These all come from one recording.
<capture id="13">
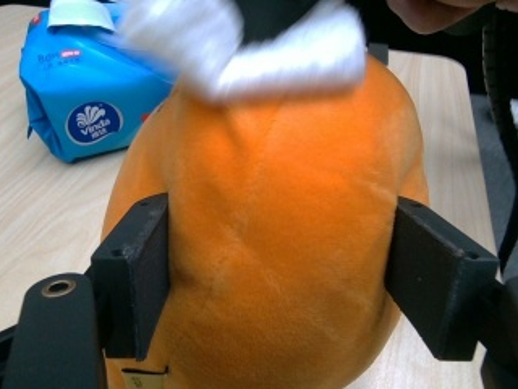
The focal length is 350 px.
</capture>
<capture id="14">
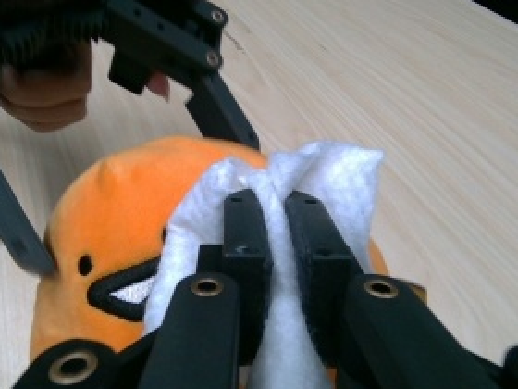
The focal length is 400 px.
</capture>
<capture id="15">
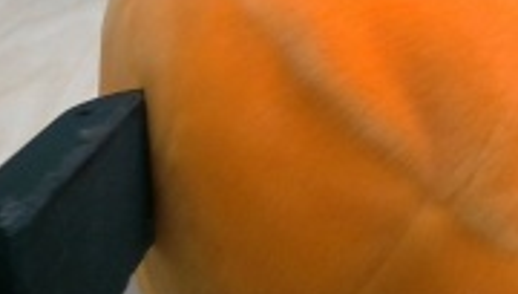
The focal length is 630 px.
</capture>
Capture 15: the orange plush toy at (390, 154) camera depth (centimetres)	6.8
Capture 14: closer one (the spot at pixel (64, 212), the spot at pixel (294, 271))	spot at pixel (294, 271)
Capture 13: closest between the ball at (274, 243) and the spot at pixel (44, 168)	ball at (274, 243)
